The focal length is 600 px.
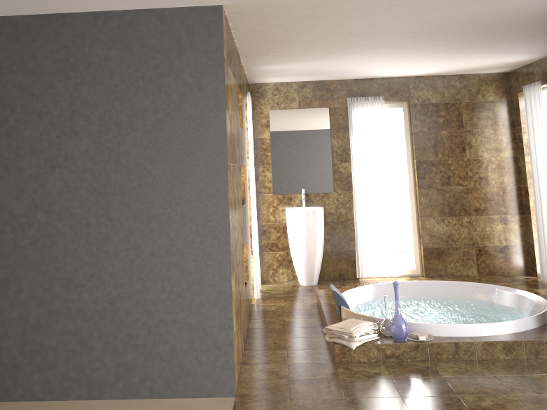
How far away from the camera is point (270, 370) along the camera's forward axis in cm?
453

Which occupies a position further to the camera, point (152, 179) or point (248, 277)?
point (248, 277)

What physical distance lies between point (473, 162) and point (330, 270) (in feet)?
7.35

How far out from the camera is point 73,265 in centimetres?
401

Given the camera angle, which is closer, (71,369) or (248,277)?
(71,369)

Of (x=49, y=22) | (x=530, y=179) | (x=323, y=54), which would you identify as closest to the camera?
(x=49, y=22)

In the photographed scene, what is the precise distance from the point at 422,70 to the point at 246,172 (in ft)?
8.60

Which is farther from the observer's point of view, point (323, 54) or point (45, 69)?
point (323, 54)

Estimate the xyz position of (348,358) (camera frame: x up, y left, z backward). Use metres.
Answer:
(-1.06, -0.53, -4.66)

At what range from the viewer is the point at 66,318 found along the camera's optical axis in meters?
4.03

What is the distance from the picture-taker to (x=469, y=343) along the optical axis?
465 cm

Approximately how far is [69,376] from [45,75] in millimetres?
1936

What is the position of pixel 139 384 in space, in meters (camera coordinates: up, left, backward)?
(-1.10, 0.84, -4.05)

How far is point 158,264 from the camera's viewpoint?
13.2 ft

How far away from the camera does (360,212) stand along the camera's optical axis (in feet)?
25.5

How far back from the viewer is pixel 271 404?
3915 mm

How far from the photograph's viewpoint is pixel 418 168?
306 inches

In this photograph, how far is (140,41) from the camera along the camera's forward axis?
392 centimetres

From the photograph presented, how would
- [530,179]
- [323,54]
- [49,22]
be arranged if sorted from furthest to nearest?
[530,179]
[323,54]
[49,22]

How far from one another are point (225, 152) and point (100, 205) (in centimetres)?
89

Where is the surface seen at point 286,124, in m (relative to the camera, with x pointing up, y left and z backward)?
(1.02, -0.17, -7.74)

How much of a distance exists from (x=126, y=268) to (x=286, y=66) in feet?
10.9

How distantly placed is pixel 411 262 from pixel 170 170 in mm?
6007
